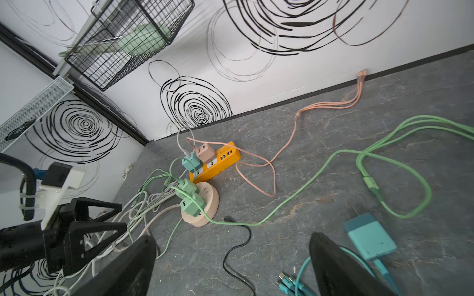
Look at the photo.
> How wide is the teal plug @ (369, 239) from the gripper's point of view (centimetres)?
4.2 cm
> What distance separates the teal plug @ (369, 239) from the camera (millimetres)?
220 mm
